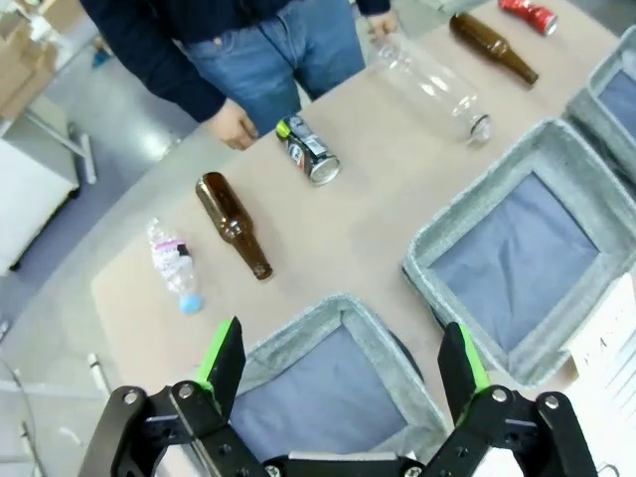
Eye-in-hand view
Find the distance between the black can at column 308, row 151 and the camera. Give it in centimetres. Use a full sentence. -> The black can at column 308, row 151 lies at roughly 51.5 centimetres from the camera.
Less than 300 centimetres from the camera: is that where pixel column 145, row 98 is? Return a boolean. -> True
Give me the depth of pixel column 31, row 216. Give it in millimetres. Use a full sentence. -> Pixel column 31, row 216 sits 1907 millimetres from the camera.
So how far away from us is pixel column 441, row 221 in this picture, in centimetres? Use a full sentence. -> From where the picture was taken, pixel column 441, row 221 is about 39.8 centimetres away.
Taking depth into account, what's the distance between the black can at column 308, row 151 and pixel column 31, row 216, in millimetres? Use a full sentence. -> The black can at column 308, row 151 and pixel column 31, row 216 sit about 2392 millimetres from each other.
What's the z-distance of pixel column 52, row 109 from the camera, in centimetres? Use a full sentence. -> Pixel column 52, row 109 has a depth from the camera of 233.3 centimetres.
